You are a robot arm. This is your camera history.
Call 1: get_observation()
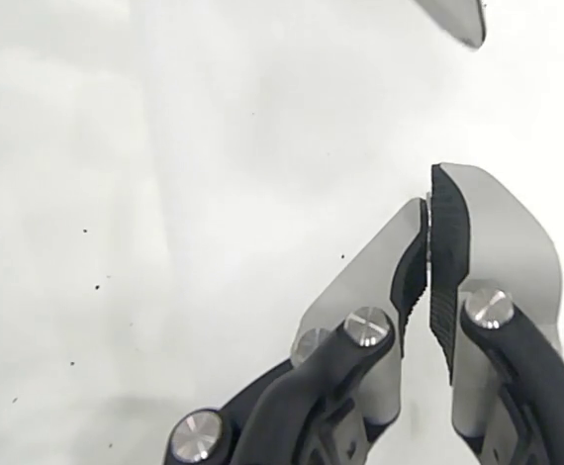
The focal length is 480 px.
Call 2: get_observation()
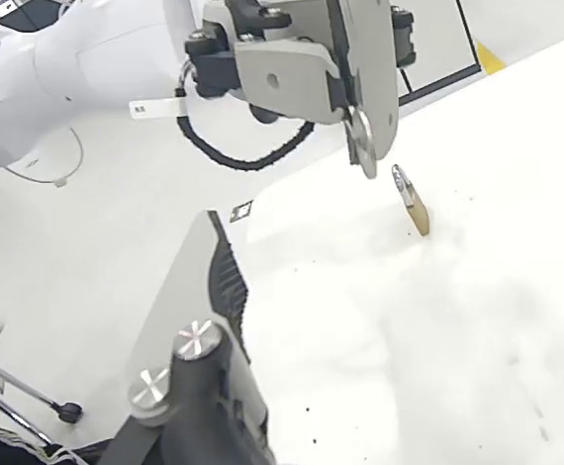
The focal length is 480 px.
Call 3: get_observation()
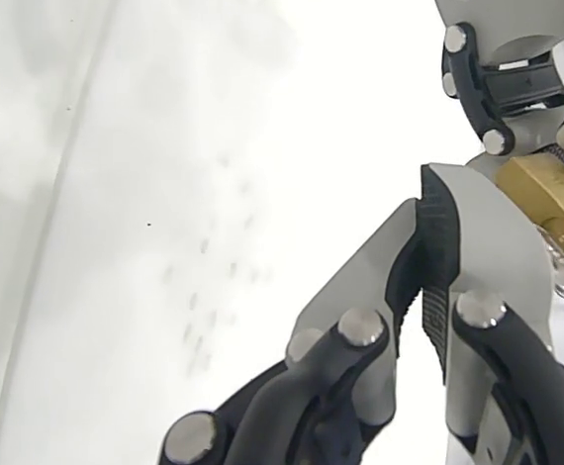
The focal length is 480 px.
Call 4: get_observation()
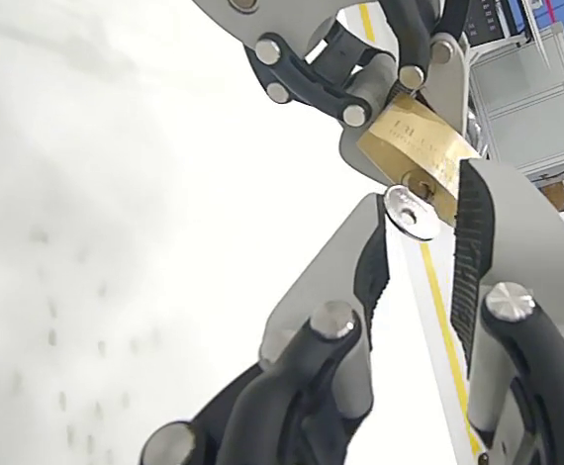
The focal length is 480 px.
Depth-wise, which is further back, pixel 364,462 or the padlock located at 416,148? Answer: Pixel 364,462.
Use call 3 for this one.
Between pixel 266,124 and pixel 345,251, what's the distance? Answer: 121 millimetres.
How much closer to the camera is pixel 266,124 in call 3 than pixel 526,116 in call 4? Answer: 2441 millimetres.
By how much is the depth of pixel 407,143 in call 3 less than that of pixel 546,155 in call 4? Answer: 2265 millimetres.
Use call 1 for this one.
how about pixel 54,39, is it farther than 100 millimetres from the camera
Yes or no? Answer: Yes.
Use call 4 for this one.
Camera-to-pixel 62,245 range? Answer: 273 millimetres.
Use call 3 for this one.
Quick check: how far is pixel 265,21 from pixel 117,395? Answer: 230 millimetres.
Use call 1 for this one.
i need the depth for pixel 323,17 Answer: 240 millimetres.
